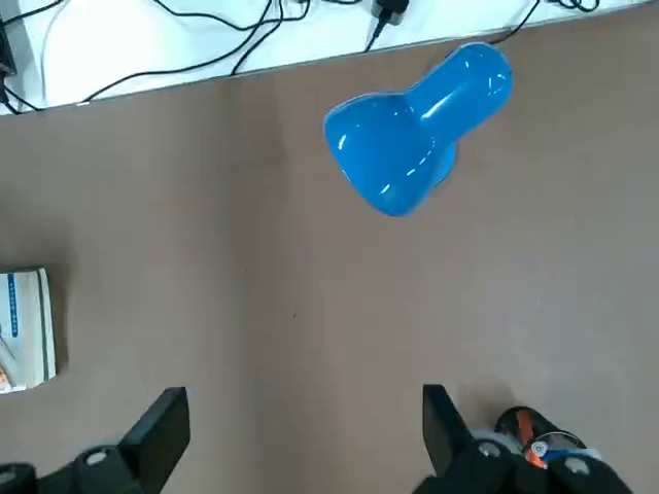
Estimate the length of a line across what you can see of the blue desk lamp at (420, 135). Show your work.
Actual span ≈ 13.2 cm
Endpoints: (344, 174), (512, 89)
Span in pixels = √((512 - 344)² + (174 - 89)²) = 188 px
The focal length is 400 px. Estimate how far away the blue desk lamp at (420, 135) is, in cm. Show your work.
Depth = focal length · actual span / span in pixels = 400 · 13.2 / 188 = 28.1 cm
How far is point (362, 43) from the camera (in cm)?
62.3
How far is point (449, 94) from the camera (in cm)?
28.2
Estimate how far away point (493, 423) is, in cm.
59.6
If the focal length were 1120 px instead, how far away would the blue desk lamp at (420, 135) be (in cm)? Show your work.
Depth = focal length · actual span / span in pixels = 1120 · 13.2 / 188 = 78.6 cm
